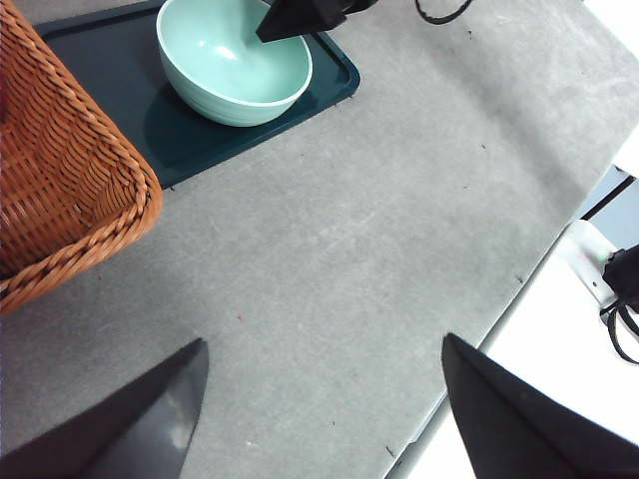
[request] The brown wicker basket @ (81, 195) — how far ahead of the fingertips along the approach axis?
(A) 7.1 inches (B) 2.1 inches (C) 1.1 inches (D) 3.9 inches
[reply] A
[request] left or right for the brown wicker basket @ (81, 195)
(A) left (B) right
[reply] A
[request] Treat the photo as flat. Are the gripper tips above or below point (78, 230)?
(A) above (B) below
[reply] B
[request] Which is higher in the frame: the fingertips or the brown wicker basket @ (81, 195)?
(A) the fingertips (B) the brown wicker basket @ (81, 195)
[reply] B
